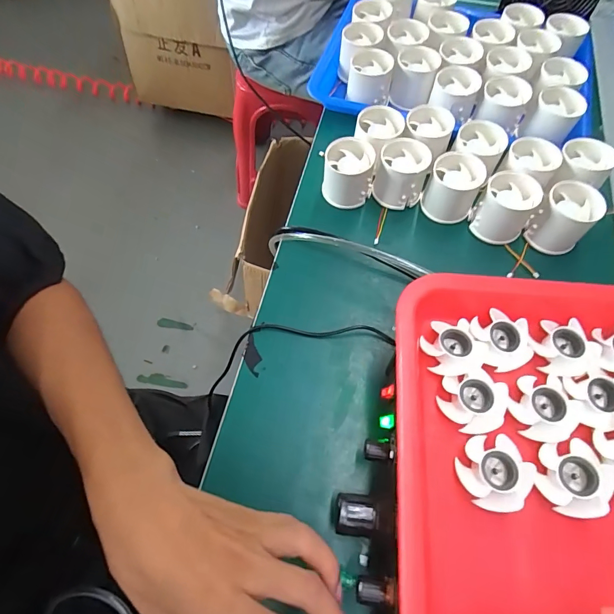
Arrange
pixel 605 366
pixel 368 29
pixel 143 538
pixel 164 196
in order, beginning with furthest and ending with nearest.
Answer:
pixel 164 196, pixel 368 29, pixel 605 366, pixel 143 538

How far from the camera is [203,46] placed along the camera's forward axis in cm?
124.7

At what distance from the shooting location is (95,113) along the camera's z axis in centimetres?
160.9

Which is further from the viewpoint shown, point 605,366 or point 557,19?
point 557,19

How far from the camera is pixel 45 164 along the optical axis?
1.564 metres

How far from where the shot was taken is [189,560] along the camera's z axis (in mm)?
226

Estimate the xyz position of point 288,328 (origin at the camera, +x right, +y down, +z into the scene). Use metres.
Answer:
(-0.017, 0.021, 0.377)

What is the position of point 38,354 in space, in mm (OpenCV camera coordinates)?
(-208, 37, 307)

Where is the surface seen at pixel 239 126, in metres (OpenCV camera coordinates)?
(-0.197, -0.526, 1.153)

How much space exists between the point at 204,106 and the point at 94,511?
1.528 meters

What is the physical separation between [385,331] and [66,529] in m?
0.332

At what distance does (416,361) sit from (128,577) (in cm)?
22.4

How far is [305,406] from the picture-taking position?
1.141 feet

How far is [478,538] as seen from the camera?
0.246m

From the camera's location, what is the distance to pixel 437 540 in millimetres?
248

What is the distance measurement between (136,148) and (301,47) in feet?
3.380

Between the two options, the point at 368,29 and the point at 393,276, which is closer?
the point at 393,276

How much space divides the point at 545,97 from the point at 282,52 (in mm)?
600

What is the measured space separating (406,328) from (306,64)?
0.781 meters

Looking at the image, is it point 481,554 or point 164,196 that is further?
point 164,196

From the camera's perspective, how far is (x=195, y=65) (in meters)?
1.320

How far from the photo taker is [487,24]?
1.672ft

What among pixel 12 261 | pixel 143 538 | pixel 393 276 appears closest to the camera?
pixel 143 538
